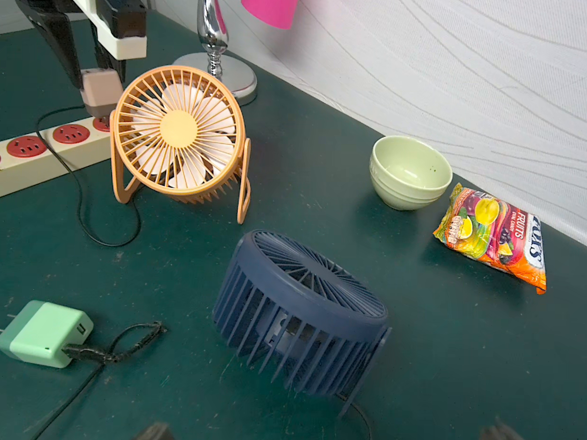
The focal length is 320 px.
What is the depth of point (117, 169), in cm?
35.3
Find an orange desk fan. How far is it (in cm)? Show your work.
Location: (179, 141)
Opposite edges: (173, 198), (196, 69)
Size in the image = √((196 - 173)² + (198 - 69)²) = 131 px
Real size ≈ 13.6 cm
Depth = focal length × real size / size in the image = 320 × 13.6 / 131 = 33.2 cm
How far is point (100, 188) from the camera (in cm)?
39.3
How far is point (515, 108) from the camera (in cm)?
49.7
